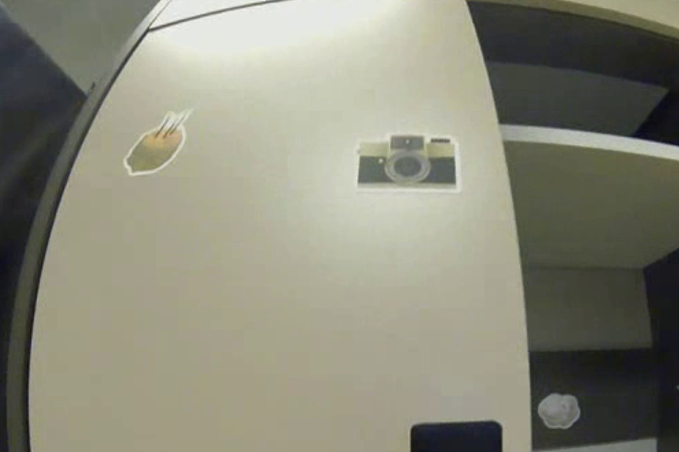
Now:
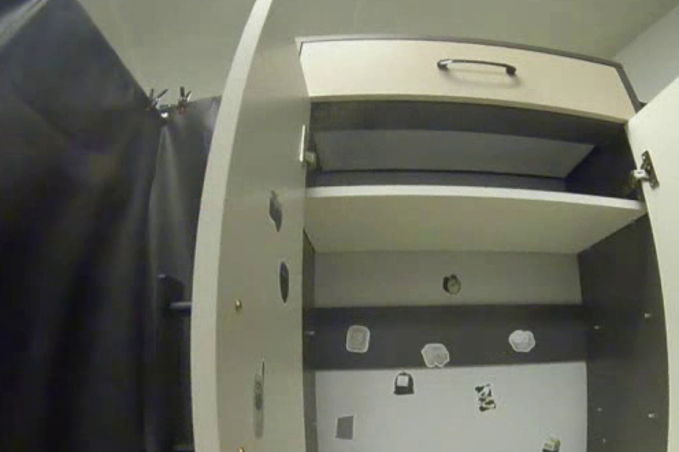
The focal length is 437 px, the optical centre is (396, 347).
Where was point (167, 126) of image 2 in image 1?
hidden
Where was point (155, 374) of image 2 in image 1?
hidden
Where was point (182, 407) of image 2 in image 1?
out of view
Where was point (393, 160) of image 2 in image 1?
hidden
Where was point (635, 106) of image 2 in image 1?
out of view
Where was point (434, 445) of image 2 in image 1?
out of view
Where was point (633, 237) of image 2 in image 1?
out of view
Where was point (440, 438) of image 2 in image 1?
out of view
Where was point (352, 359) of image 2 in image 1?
hidden
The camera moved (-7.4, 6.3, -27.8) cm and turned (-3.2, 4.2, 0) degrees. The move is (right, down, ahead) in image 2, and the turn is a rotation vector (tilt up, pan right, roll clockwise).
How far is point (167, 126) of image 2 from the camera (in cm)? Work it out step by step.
In image 1: hidden, so can't triangulate
Depth by eye ≈ 88.2 cm
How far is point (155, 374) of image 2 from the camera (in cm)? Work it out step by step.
In image 1: hidden, so can't triangulate
Depth by eye ≈ 82.5 cm
